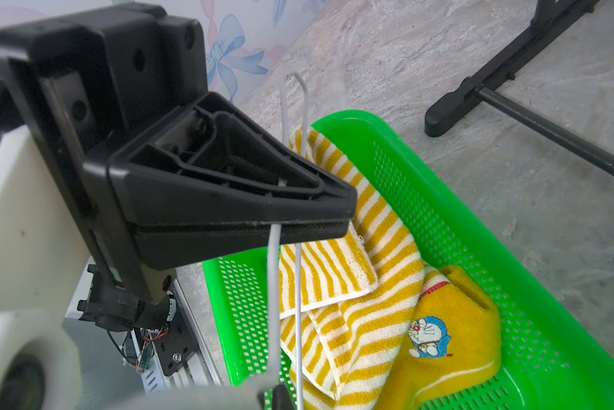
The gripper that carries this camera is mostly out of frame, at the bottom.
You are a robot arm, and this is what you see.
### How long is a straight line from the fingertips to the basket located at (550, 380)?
About 247 millimeters

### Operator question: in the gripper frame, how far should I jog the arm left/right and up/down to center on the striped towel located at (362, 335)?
Right 76 millimeters / down 100 millimeters

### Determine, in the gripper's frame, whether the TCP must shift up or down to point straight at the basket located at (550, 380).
Down

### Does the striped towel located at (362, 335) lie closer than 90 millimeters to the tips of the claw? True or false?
False

